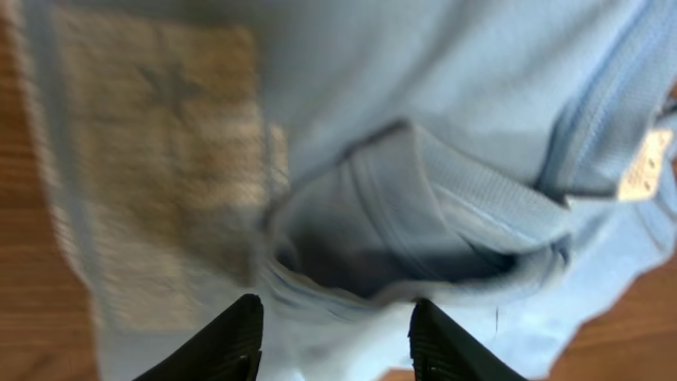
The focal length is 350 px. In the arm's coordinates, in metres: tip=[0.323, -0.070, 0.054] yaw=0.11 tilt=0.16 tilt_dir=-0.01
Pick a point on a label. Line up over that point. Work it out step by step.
Label: pixel (640, 180)
Spot straight below the gripper: (323, 245)
Offset right in the image: about 0.116 m
Offset up in the image: about 0.021 m
Image right, in the arm's axes = (cos(yaw), sin(yaw)) = (cos(0.11), sin(0.11)) = (0.994, 0.110)
Image up, in the arm's axes = (-sin(yaw), cos(yaw)) = (-0.110, 0.994)
Move = offset right * image right + offset up * image up = 0.116 * (0.994, 0.110) + 0.021 * (-0.110, 0.994) = (0.113, 0.034) m
New position = tip + move = (0.323, -0.070) + (0.113, 0.034) = (0.436, -0.036) m
Length of the move = sqrt(0.113^2 + 0.034^2) = 0.118 m
Lined up already (within 0.02 m)? 0.118 >= 0.02, so no
